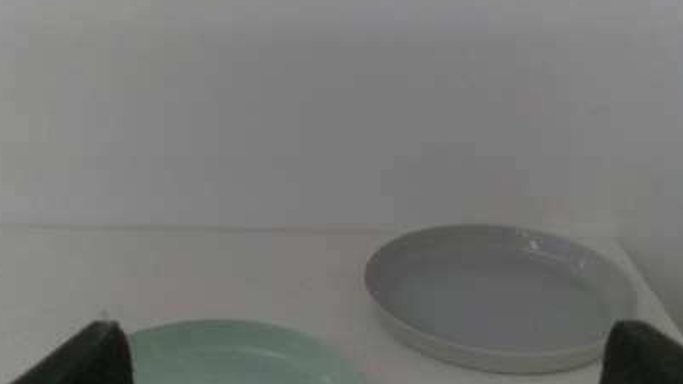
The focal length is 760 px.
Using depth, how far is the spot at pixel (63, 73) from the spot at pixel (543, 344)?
~16.6 inches
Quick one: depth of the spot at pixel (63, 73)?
It's 24.2 inches away.
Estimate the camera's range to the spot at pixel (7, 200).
Roughly 25.8 inches from the viewpoint.
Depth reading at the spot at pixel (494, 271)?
23.9 inches, roughly.
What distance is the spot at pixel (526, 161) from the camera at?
About 25.3 inches from the camera.
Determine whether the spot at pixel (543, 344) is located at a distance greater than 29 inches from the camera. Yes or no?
no
